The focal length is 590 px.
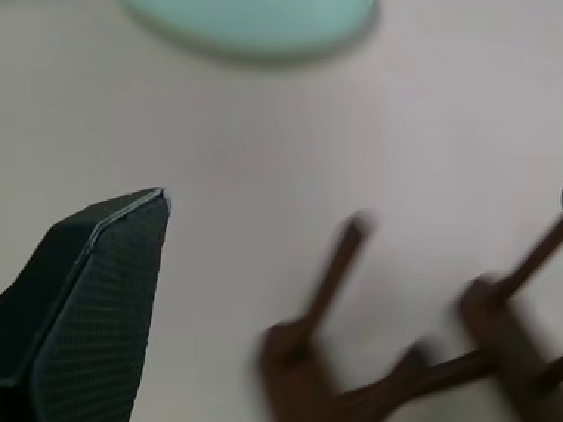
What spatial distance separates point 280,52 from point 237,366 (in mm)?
212

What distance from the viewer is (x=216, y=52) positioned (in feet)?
1.17

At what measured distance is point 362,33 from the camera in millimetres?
408

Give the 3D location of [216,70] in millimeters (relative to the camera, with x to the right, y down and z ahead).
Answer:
(-38, -84, 345)

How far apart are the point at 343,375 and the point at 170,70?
19.7 centimetres

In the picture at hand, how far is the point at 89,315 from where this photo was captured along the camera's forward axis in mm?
72

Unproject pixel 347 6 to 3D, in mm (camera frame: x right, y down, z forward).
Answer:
(50, -152, 423)

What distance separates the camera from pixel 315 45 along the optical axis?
1.265ft

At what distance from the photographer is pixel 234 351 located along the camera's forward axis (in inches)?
9.38

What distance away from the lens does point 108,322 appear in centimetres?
7.8

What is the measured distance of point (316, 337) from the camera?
9.78 inches

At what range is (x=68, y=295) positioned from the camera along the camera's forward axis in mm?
67

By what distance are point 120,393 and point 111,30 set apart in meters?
0.31

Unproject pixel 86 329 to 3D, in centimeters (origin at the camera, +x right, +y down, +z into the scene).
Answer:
(-2.3, 1.4, 7.1)

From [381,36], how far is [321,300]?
25.5cm

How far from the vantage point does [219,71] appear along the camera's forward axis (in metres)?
0.34
